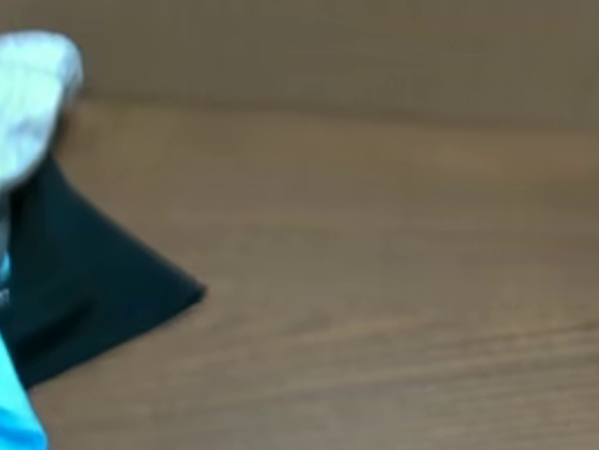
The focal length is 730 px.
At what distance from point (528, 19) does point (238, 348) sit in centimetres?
38.0

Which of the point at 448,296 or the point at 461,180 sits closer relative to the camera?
the point at 448,296

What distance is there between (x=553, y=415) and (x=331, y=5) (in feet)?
1.152

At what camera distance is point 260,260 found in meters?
0.473

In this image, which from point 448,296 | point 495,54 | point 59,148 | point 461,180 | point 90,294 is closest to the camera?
point 90,294

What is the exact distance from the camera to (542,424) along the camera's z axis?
1.293 feet

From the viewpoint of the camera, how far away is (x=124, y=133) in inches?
22.61

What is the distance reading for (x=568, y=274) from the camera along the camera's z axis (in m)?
0.507

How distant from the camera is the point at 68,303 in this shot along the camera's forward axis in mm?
401

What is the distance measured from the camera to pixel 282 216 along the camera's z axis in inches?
20.29

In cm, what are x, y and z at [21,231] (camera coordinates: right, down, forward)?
(-16.9, 0.4, 43.9)

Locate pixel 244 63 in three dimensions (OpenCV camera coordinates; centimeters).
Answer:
(-4.5, -13.1, 60.7)

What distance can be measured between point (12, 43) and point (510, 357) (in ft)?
1.299

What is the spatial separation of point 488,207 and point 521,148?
106mm

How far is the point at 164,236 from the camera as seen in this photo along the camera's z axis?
0.481 metres

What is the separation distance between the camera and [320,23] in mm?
590

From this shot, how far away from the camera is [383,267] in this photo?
0.484 meters

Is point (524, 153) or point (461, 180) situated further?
point (524, 153)

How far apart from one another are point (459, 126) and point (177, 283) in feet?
1.094

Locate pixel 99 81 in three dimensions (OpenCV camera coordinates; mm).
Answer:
(-165, -117, 603)

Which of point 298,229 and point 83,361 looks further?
point 298,229

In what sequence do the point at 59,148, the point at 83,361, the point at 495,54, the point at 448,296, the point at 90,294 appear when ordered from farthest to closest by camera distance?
the point at 495,54, the point at 59,148, the point at 448,296, the point at 90,294, the point at 83,361

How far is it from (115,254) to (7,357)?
0.112 metres
